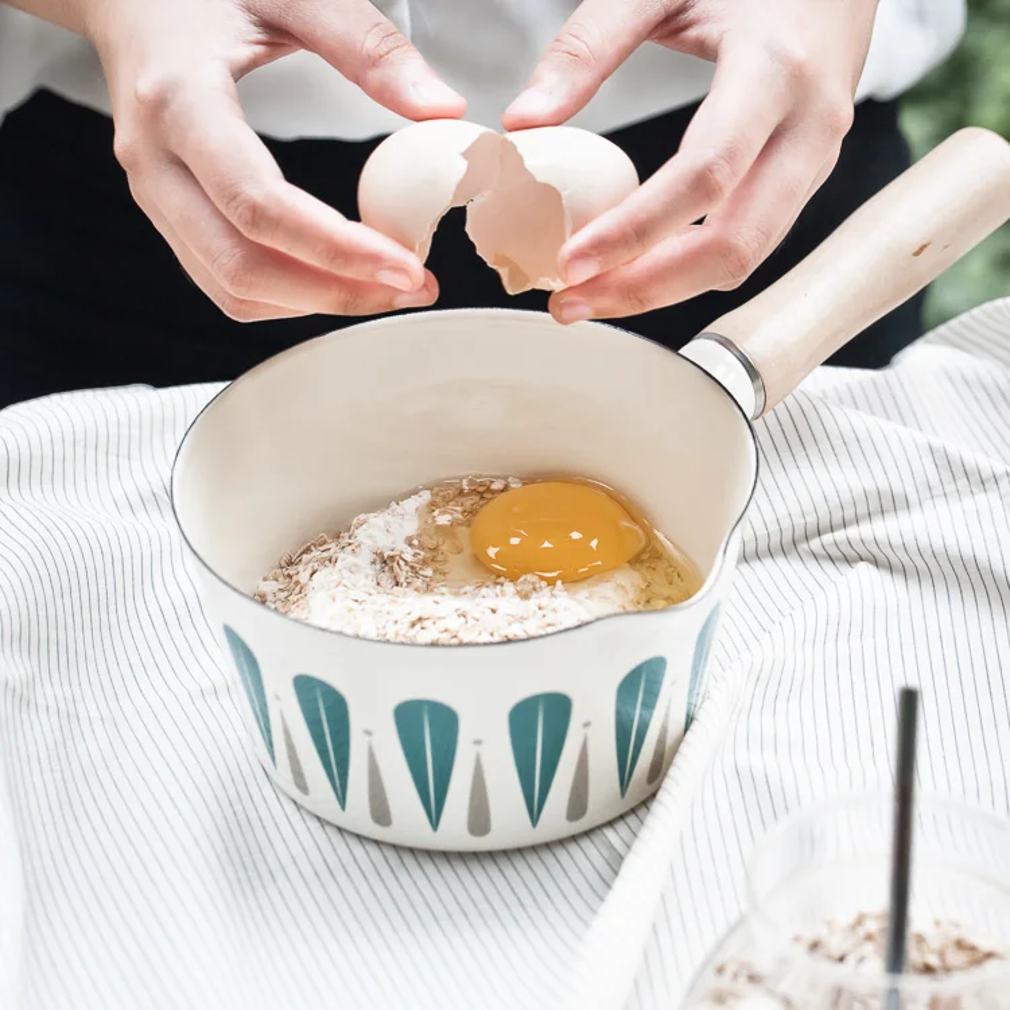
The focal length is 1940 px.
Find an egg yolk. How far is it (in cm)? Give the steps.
Position in the image: (555, 532)
Edge pixels: (470, 532), (644, 533)
Apparent size = sqrt((644 - 470)**2 + (533 - 532)**2) = 174 px
Real size ~ 4.6 cm
Depth = focal length * real size / apparent size = 1940 * 4.6 / 174 = 51.3 cm
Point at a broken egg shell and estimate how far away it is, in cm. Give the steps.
Position in the image: (496, 190)
Edge pixels: (358, 185), (633, 190)
Apparent size = sqrt((633 - 358)**2 + (190 - 185)**2) = 275 px
Real size ~ 6.6 cm
Depth = focal length * real size / apparent size = 1940 * 6.6 / 275 = 46.6 cm
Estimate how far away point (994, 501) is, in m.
0.54
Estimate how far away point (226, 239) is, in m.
0.46
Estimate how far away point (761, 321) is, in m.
0.53
